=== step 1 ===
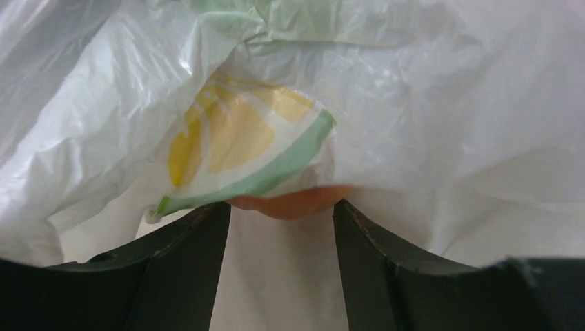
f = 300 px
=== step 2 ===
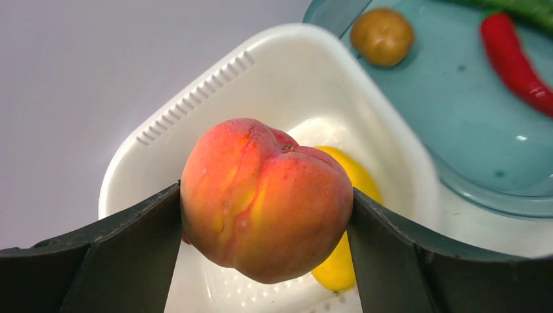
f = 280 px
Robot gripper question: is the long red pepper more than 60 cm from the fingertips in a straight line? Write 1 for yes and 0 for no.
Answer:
0
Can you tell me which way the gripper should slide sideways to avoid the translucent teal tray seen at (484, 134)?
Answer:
left
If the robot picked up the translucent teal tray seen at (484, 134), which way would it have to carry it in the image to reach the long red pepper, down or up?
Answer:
up
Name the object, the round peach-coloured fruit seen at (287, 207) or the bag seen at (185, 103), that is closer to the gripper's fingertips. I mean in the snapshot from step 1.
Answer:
the round peach-coloured fruit
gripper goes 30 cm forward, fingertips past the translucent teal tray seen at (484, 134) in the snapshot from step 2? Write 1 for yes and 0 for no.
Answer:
1
